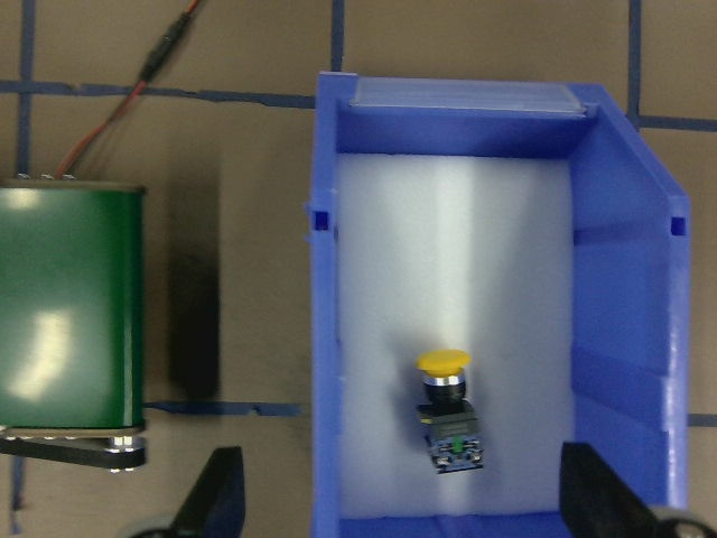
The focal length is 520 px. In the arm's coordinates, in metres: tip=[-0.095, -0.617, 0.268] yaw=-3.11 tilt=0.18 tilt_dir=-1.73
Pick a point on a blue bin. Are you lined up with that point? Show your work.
Blue bin: at (631, 210)
Going straight down, the gripper lands at: (367, 363)
Gap right in the image: about 0.174 m
Gap up in the image: about 0.105 m
Image right, in the arm's axes = (cos(yaw), sin(yaw)) = (cos(-3.11), sin(-3.11)) = (-1.000, -0.032)
Image up, in the arm's axes = (-sin(yaw), cos(yaw)) = (0.032, -1.000)
Move = gap right * image right + gap up * image up = 0.174 * (-1.000, -0.032) + 0.105 * (0.032, -1.000) = (-0.171, -0.111) m
New position = tip + move = (-0.095, -0.617) + (-0.171, -0.111) = (-0.266, -0.728) m
Distance to move = sqrt((-0.171)^2 + (-0.111)^2) = 0.204 m
Lined up (within 0.02 m)? 0.204 >= 0.02, so no
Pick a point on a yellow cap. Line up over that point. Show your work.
Yellow cap: at (441, 363)
Going straight down, the gripper lands at: (367, 363)
Gap right in the image: about 0.055 m
Gap up in the image: about 0.001 m
Image right, in the arm's axes = (cos(yaw), sin(yaw)) = (cos(-3.11), sin(-3.11)) = (-1.000, -0.032)
Image up, in the arm's axes = (-sin(yaw), cos(yaw)) = (0.032, -1.000)
Move = gap right * image right + gap up * image up = 0.055 * (-1.000, -0.032) + 0.001 * (0.032, -1.000) = (-0.055, -0.003) m
New position = tip + move = (-0.095, -0.617) + (-0.055, -0.003) = (-0.150, -0.620) m
Distance to move = sqrt((-0.055)^2 + (-0.003)^2) = 0.055 m
Already lined up (within 0.02 m)? 0.055 >= 0.02, so no
